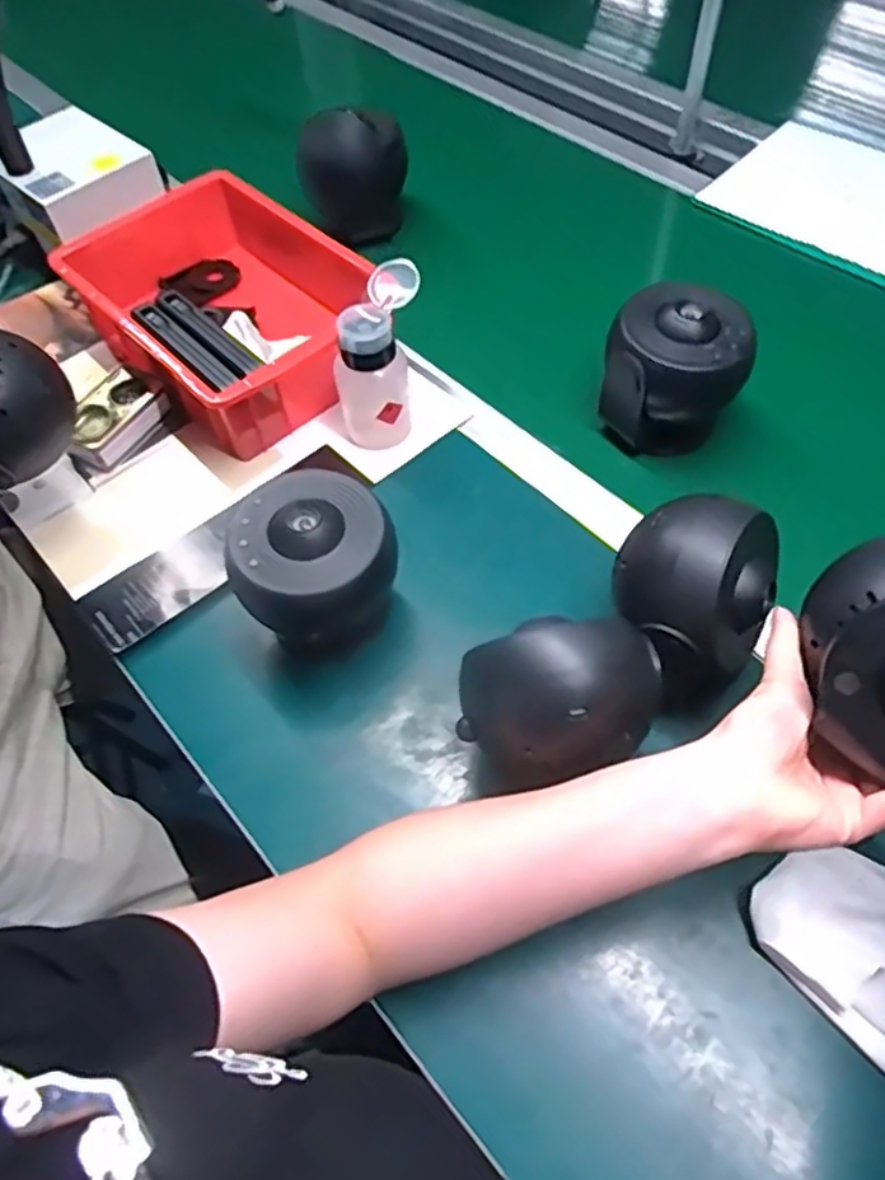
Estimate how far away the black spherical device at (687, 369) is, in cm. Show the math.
Edges: (669, 281), (669, 456)
Real size ≈ 15.0 cm
Size in pixels = 456 - 281 = 175 px
Focal length ≈ 770 px
Distance from the camera = focal length × real size / size in pixels = 770 × 15.0 / 175 = 66.0 cm
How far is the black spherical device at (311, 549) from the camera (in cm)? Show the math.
Edges: (311, 468), (311, 652)
Real size ≈ 13.4 cm
Size in pixels = 652 - 468 = 184 px
Distance from the camera = focal length × real size / size in pixels = 770 × 13.4 / 184 = 56.1 cm
